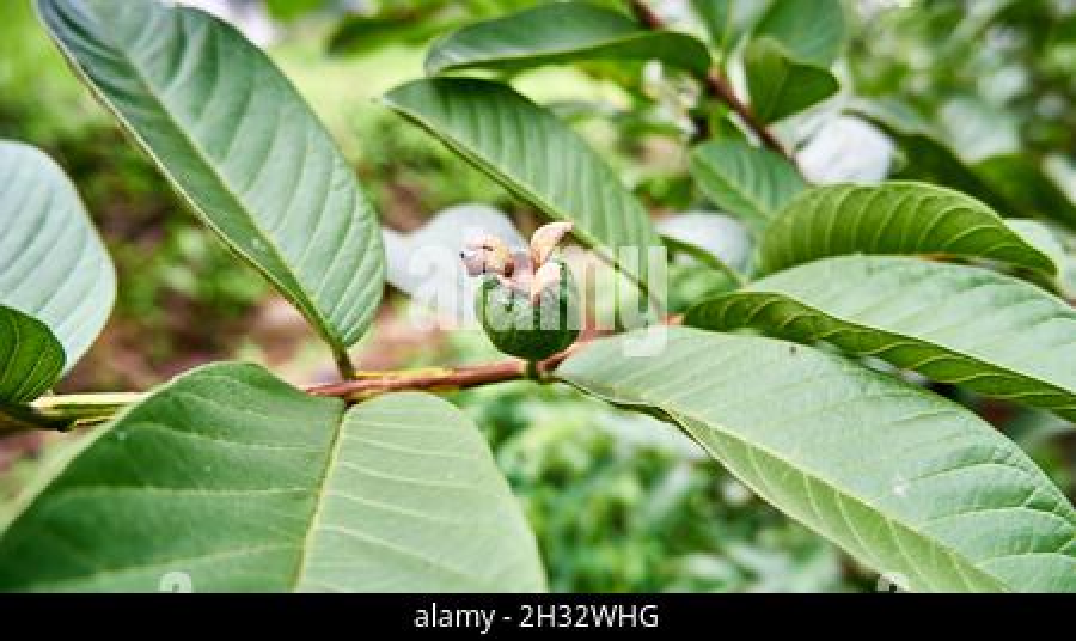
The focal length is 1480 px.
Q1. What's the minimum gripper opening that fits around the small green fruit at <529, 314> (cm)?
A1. 2.0 cm

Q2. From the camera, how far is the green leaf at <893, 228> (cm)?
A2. 33.8 cm

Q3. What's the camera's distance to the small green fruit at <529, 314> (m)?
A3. 0.298 m

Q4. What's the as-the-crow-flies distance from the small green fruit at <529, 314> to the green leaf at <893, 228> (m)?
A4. 0.094 m

